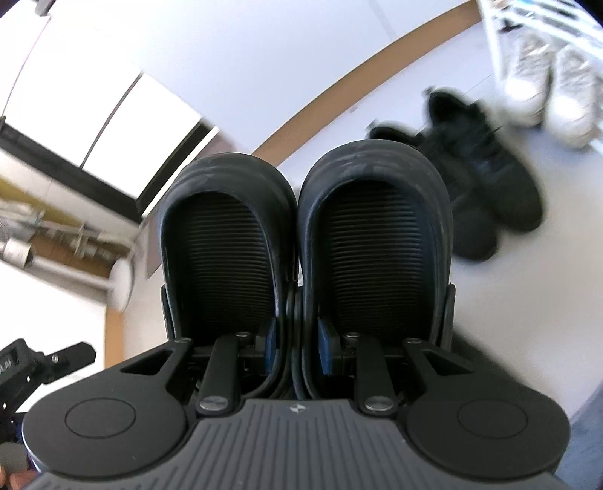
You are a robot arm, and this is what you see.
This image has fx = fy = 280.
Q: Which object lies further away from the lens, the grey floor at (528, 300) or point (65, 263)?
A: point (65, 263)
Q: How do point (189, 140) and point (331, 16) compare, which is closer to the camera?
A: point (331, 16)
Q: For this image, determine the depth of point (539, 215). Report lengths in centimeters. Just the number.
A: 27.5
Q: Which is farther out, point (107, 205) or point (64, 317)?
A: point (107, 205)
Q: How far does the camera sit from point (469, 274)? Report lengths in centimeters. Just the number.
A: 35.0
